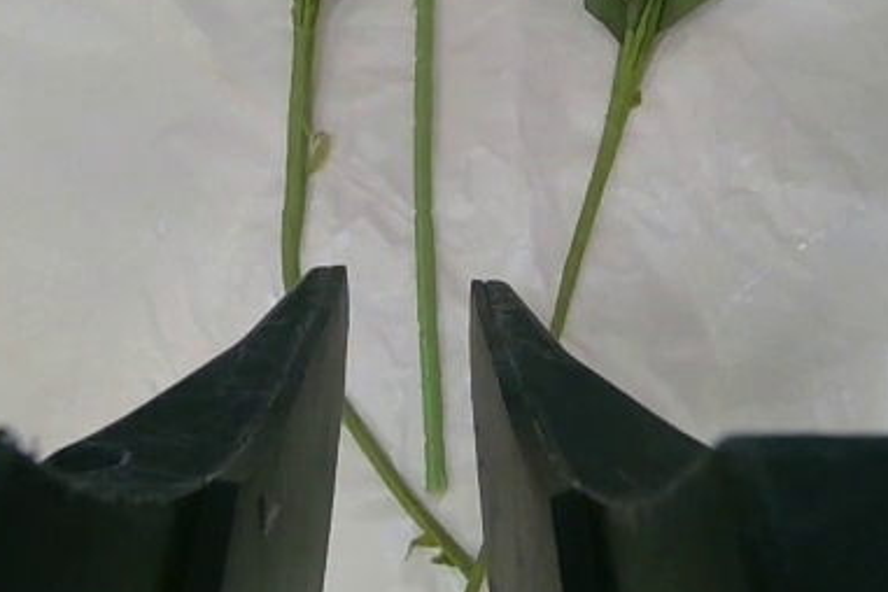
Operator: How far should you strafe to line up with the stem near (430, 348)?
Robot: right: 0.5 cm
Operator: How deep is the stem near (430, 348) relative to the fingertips, in the gripper's pointing direction?
Robot: 6.7 cm
Operator: Advance the TCP 20 cm along its approach direction: would it remain short of the paper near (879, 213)? Answer yes or no.
Robot: no
